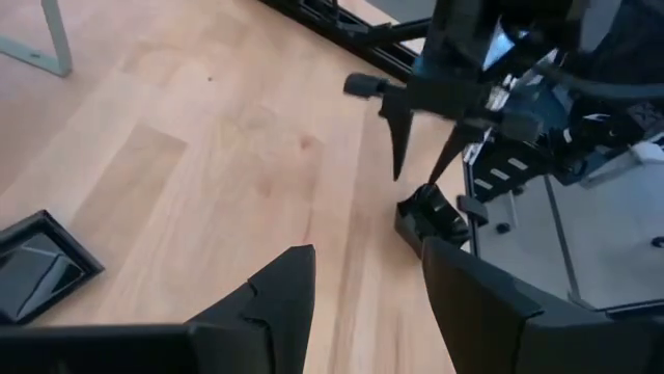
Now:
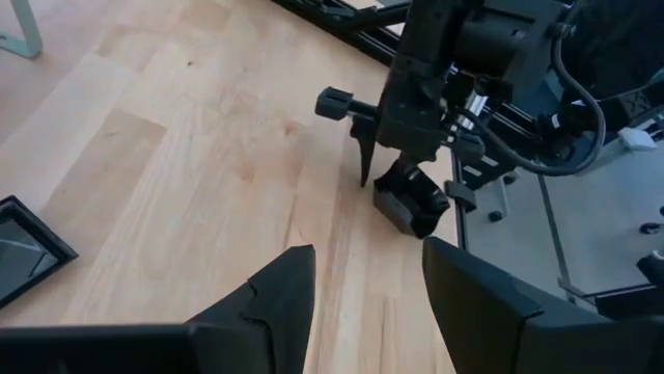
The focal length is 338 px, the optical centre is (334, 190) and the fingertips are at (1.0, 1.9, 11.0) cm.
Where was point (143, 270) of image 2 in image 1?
[165, 283]
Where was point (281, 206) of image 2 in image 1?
[298, 221]
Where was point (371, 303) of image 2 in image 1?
[385, 321]
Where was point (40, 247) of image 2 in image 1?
[68, 260]
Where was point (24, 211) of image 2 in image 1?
[54, 224]
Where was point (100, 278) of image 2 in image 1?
[123, 291]
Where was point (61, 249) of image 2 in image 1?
[88, 262]
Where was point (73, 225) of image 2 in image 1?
[99, 239]
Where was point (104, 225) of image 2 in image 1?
[128, 239]
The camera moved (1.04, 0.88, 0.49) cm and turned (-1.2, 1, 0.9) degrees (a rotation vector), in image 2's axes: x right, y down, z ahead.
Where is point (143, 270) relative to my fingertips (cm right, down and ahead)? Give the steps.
Same point in image 1: (165, 283)
Lens distortion: small
Without the rotation = (165, 283) rotated by (1.2, -1, -0.9) degrees = (160, 279)
Parallax in x = 160 - 143 = 17 px
Pixels from centre = 160 - 334 = -174 px
Depth = (focal length * move right - pixels from centre * move ahead) / parallax = (338 * 1.04 - (-174) * 0.49) / 17 = (351.52 - (-85.26)) / 17 = 436.78 / 17 = 25.7 cm
Right of the camera ~ -14.7 cm
Down from the camera ~ 6.1 cm
From the fingertips = (right, down, depth) - fingertips = (-14.7, 6.1, 25.7) - (1.0, 1.9, 11.0) = (-15.7, 4.2, 14.7) cm
Is that point where the fingertips would close? no
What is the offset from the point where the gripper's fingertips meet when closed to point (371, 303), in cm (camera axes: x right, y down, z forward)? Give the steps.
Same point in image 1: (385, 321)
Lens distortion: small
Without the rotation = (385, 321) rotated by (1.2, -1, -0.9) degrees = (381, 312)
Parallax in x = 381 - 371 = 10 px
Pixels from centre = 381 - 334 = 47 px
Depth = (focal length * move right - pixels from centre * move ahead) / parallax = (338 * 1.04 - 47 * 0.49) / 10 = (351.52 - 23.03) / 10 = 328.49 / 10 = 32.8 cm
Right of the camera = (x - centre x) * depth / focal length = (371 - 334) * 32.8 / 338 = 3.6 cm
Down from the camera = (y - centre y) * depth / focal length = (303 - 190) * 32.8 / 338 = 11.0 cm
From the fingertips = (right, down, depth) - fingertips = (3.6, 11.0, 32.8) - (1.0, 1.9, 11.0) = (2.6, 9.1, 21.8) cm
Is that point where the fingertips would close? no
